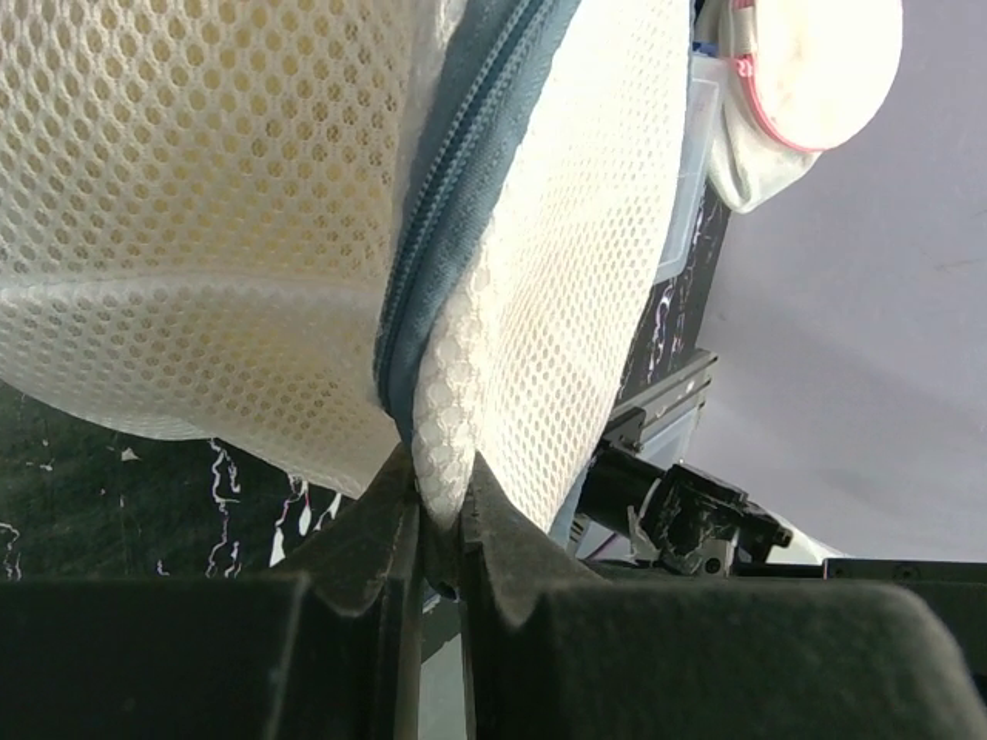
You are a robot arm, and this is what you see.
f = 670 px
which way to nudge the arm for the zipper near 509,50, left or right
right
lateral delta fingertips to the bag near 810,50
right 22.2 cm
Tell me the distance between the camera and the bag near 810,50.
40.2 cm
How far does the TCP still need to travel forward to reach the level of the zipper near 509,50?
1.3 cm
